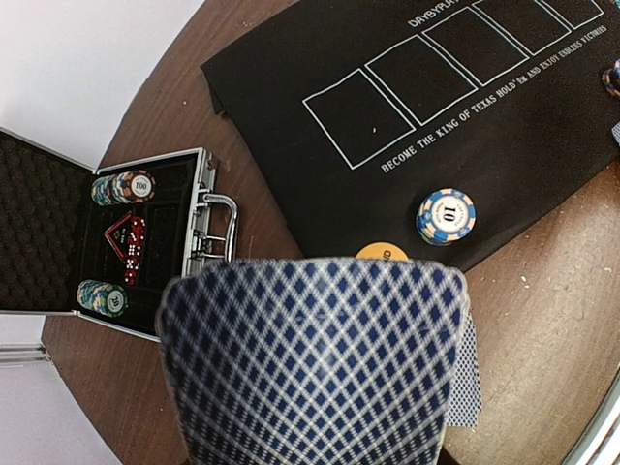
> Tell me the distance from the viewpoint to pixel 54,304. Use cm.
32.7 centimetres
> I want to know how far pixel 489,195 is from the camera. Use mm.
244 millimetres
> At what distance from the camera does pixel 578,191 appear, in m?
0.221 metres
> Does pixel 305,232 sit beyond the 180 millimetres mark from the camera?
yes
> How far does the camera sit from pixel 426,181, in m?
0.265 metres
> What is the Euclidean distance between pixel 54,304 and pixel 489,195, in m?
0.512 metres
